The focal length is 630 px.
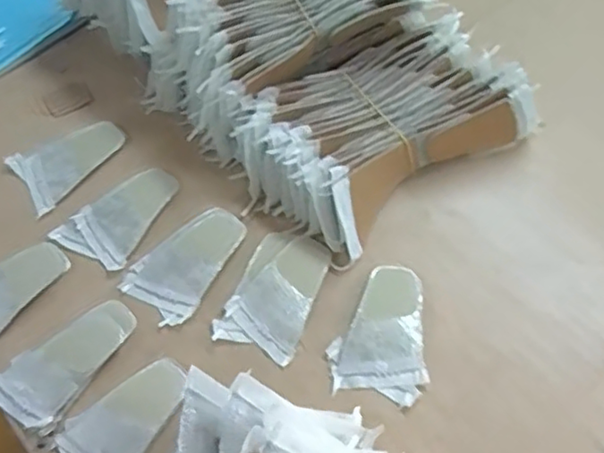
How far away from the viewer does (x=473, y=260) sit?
487 millimetres

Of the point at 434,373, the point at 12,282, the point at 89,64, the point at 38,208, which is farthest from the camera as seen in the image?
the point at 89,64

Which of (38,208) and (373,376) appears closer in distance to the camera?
(373,376)

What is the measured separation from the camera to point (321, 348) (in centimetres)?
44.6

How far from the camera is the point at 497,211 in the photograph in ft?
1.670

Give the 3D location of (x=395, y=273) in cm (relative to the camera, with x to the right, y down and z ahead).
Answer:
(6.9, 3.5, 47.2)

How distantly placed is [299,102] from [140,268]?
0.183 meters

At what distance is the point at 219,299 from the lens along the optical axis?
1.531 feet

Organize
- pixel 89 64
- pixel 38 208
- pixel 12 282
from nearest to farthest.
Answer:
pixel 12 282, pixel 38 208, pixel 89 64

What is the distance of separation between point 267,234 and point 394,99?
151 mm

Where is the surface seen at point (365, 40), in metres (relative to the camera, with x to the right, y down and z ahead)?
(0.055, -0.160, 0.545)

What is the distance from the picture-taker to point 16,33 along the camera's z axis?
619 mm

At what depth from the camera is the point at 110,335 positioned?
45.0cm

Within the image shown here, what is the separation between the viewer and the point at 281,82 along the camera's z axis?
0.519m

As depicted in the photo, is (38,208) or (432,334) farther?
(38,208)

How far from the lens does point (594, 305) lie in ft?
1.522

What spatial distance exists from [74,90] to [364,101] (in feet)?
0.907

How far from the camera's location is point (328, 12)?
506 millimetres

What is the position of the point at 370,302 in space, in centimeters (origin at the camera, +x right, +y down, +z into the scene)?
(4.9, 5.5, 45.7)

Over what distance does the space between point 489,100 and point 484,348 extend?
0.190 metres

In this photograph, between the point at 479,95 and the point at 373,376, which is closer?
the point at 373,376

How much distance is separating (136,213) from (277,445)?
0.283 metres

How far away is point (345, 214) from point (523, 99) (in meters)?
0.168
